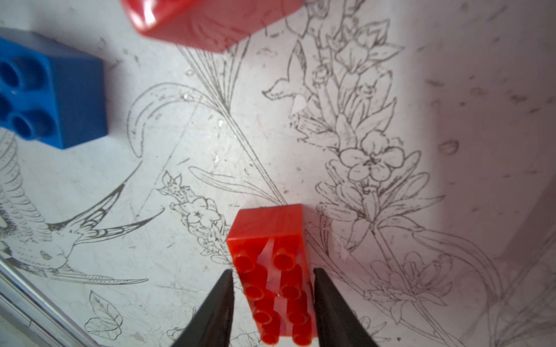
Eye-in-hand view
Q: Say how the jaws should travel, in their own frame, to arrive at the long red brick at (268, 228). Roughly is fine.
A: To get to the long red brick at (268, 228): 3 mm to the left, 32 mm up and 1 mm back.
